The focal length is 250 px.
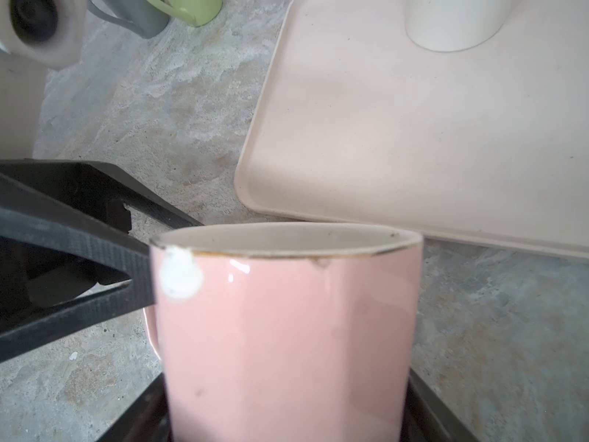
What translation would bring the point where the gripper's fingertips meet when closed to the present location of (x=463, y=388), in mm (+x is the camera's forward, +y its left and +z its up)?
(61, -108, -43)

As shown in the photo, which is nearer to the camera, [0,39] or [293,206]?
[0,39]

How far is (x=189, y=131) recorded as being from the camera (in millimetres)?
302

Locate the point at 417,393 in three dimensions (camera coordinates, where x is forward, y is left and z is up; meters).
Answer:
(0.064, -0.032, -0.043)

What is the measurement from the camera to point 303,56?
296 mm

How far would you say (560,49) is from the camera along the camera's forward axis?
221 mm

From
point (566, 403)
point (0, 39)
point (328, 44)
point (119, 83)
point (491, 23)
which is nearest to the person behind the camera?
point (0, 39)

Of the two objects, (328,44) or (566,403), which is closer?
(566,403)

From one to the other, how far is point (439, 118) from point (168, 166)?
28.2 cm

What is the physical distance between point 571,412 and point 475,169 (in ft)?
0.50

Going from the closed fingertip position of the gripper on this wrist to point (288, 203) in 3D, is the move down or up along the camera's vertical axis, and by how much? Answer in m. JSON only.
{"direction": "up", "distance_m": 0.070}

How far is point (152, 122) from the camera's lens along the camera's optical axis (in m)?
0.33

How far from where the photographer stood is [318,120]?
255 mm

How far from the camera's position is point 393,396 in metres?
0.06

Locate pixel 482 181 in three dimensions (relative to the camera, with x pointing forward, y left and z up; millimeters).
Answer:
(196, -144, 28)

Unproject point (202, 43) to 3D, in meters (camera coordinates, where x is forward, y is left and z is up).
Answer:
(0.360, 0.131, 0.233)

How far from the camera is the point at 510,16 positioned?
245 millimetres

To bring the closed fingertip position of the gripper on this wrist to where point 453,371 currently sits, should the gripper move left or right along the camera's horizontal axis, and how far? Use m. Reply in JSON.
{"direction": "right", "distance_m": 0.104}

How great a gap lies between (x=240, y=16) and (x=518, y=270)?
16.49 inches

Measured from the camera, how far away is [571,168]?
0.605 ft

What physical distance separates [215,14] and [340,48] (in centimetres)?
21.3

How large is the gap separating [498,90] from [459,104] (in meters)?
0.03

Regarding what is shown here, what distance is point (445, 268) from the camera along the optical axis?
0.18m

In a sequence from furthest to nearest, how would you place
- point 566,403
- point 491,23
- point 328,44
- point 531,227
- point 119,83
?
point 119,83 → point 328,44 → point 491,23 → point 531,227 → point 566,403

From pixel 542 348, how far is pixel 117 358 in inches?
12.75

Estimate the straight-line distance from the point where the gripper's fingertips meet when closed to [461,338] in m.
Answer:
0.13

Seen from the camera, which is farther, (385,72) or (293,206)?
(385,72)
